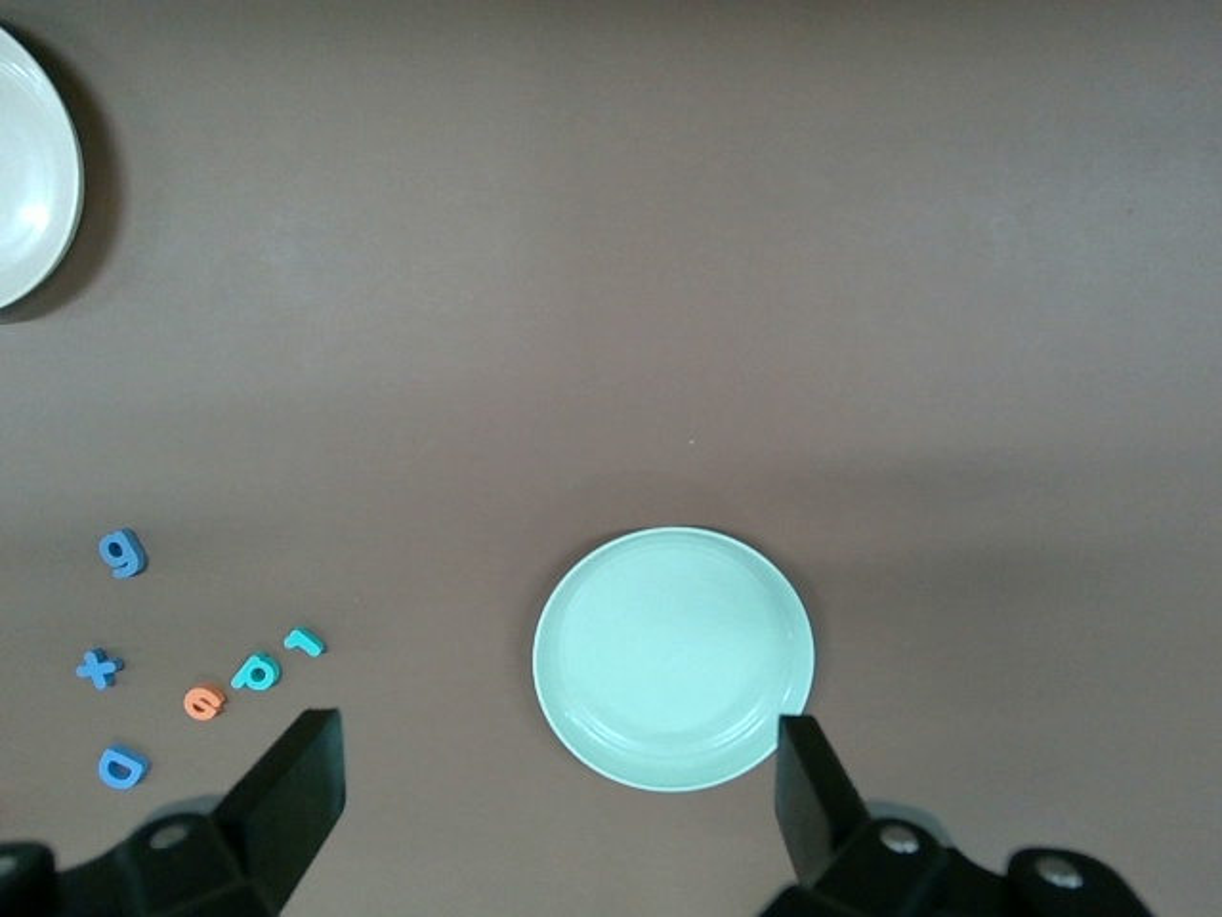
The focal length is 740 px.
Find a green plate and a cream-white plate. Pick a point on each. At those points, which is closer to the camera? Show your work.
Green plate: at (673, 640), depth ≈ 54.0 cm
Cream-white plate: at (41, 151), depth ≈ 48.4 cm
Depths: 48.4 < 54.0
Closer to the camera: cream-white plate
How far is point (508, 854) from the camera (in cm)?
57.4
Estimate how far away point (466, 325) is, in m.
0.51
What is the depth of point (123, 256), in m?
0.50
